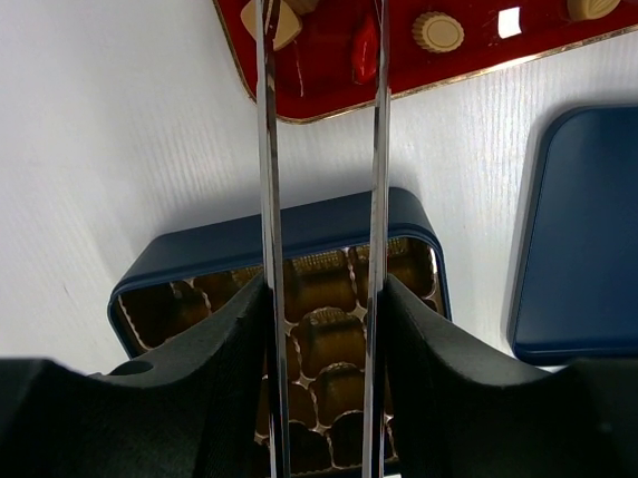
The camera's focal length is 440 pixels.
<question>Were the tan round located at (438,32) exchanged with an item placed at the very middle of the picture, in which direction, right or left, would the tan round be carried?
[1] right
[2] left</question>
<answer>[2]</answer>
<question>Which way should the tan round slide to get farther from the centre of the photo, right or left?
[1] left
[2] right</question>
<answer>[2]</answer>
